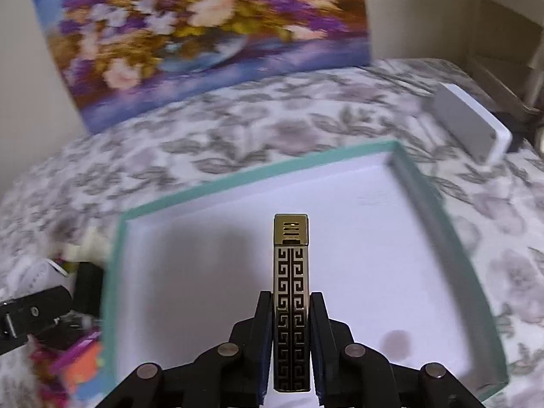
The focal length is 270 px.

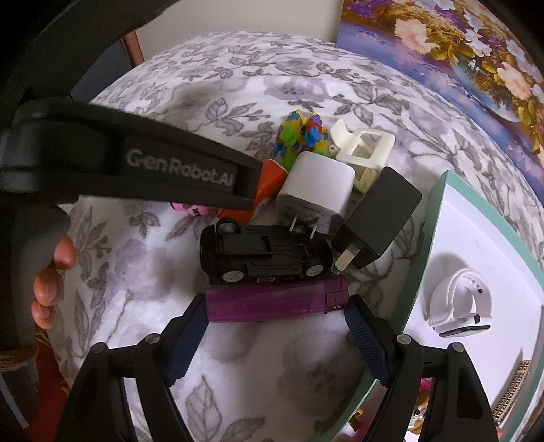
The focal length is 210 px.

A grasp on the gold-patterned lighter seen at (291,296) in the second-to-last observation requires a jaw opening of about 1.5 centimetres.
